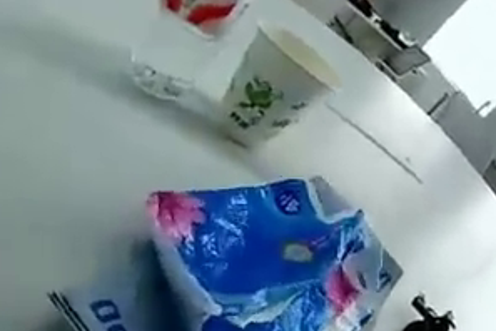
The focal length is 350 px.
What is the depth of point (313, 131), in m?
0.357
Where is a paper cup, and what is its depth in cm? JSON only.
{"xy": [281, 77], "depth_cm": 21.7}
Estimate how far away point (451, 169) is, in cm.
72.0
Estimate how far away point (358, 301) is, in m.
0.188
